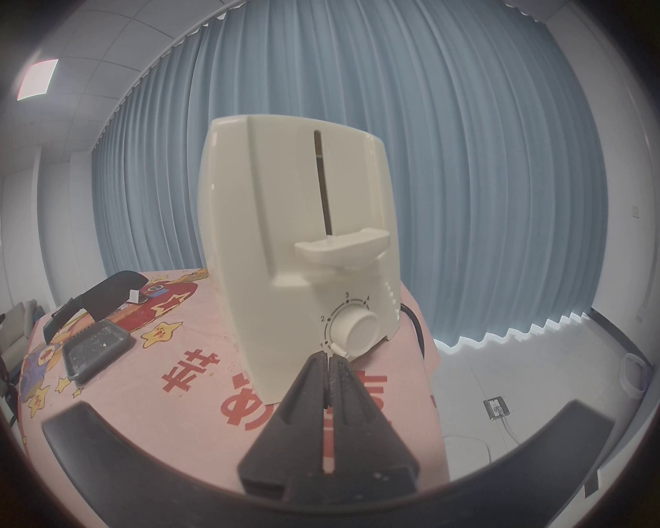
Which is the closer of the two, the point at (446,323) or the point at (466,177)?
Going with the point at (466,177).
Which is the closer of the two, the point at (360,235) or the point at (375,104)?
Going with the point at (360,235).
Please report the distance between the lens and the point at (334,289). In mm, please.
The camera is 94 mm from the point at (334,289).
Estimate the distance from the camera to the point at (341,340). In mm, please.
Close to 89 mm.
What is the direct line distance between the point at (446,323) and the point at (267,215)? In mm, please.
They're about 1190 mm apart.
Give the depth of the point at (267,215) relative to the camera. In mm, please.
Roughly 76 mm from the viewpoint.
